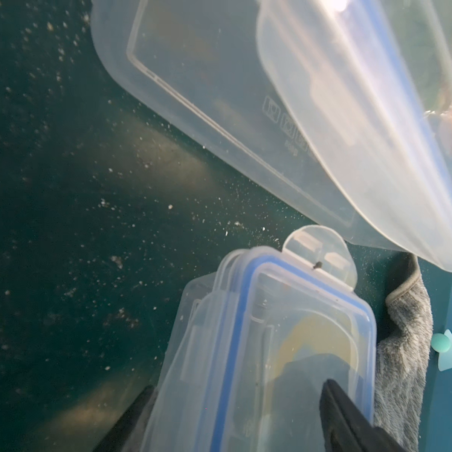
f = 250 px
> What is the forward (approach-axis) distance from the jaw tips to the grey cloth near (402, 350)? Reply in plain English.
To be level with the grey cloth near (402, 350), the gripper must still advance 0.120 m.
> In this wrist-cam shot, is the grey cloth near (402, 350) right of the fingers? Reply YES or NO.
YES.
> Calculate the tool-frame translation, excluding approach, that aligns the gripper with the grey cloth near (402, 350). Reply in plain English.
The in-plane displacement from the gripper axis to the grey cloth near (402, 350) amounts to 0.166 m to the right and 0.115 m down.
